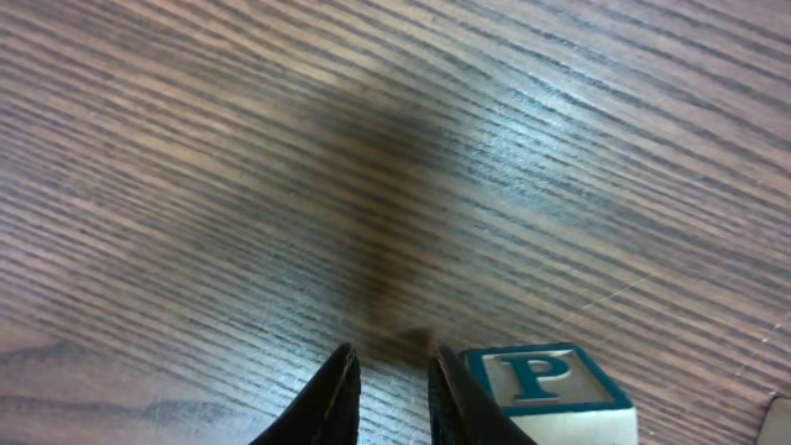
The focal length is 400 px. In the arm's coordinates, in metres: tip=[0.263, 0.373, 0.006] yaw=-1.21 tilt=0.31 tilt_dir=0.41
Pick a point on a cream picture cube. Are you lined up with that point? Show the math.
Cream picture cube: at (545, 381)
Spot straight below the gripper: (392, 345)
Offset right in the image ≈ 0.035 m
Offset up in the image ≈ -0.001 m
Image right, in the arm's axes = (cos(yaw), sin(yaw)) = (cos(-1.21), sin(-1.21)) = (0.353, -0.936)
Image up, in the arm's axes = (-sin(yaw), cos(yaw)) = (0.936, 0.353)
Move = offset right · image right + offset up · image up = 0.035 · (0.353, -0.936) + (-0.001) · (0.936, 0.353) = (0.011, -0.033) m
Goal = tip + move = (0.263, 0.373) + (0.011, -0.033) = (0.274, 0.340) m
Length of the move = √(0.011² + (-0.033)²) = 0.035 m
Lined up (within 0.02 m)? 0.035 ≥ 0.02, so no
